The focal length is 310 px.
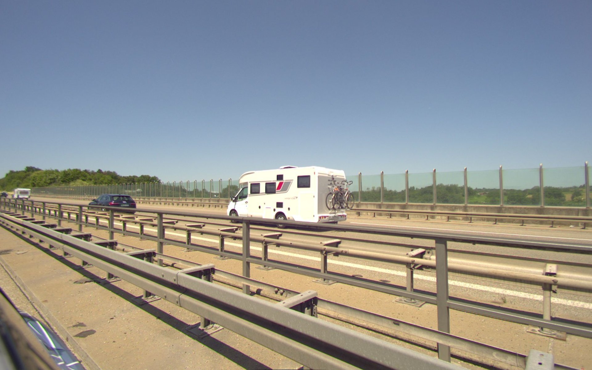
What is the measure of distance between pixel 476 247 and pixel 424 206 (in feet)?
43.4

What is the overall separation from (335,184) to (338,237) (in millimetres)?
2129

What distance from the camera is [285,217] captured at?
46.6 feet

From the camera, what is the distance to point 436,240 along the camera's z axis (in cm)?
1111

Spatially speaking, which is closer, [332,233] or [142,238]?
[142,238]

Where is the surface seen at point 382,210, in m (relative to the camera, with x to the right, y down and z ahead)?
(3.60, 1.02, 12.11)

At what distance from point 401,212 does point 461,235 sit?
322 cm

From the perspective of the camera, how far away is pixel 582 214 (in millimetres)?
16759

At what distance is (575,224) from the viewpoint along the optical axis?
16.9 meters

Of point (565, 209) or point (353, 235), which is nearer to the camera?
point (353, 235)

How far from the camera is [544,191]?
17884mm

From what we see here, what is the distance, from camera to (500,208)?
19252 millimetres

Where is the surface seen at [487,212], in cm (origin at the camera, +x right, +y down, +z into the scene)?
(1253, 179, 1973)

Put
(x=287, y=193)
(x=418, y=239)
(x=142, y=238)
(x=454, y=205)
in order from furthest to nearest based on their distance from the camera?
1. (x=454, y=205)
2. (x=287, y=193)
3. (x=418, y=239)
4. (x=142, y=238)

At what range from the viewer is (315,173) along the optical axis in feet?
43.1

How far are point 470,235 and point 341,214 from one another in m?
5.63

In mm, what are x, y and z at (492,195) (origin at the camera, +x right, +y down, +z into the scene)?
(12828, 709, 19629)

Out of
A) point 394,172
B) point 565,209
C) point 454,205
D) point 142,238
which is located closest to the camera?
point 142,238

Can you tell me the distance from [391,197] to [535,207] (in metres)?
12.7

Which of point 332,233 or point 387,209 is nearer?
point 387,209

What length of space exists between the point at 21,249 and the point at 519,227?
71.0ft

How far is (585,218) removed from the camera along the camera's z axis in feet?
52.0

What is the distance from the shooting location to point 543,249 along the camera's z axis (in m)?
9.14
